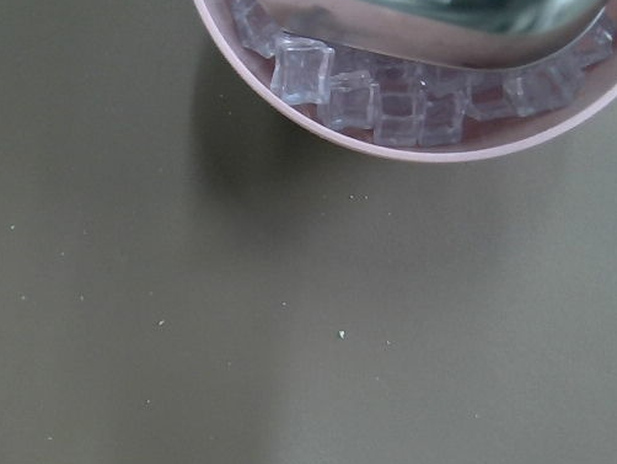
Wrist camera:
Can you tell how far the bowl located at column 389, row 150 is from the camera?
21.5 cm
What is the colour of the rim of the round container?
Pale pink
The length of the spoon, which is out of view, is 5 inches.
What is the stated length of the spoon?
5 inches
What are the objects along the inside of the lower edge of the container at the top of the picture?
Clear, ice-like cubes
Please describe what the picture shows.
A pink bowl holding clear, ice-like cubes and a shiny metallic object sits at the top of the view, above a grey-brown surface scattered with small pale specks.
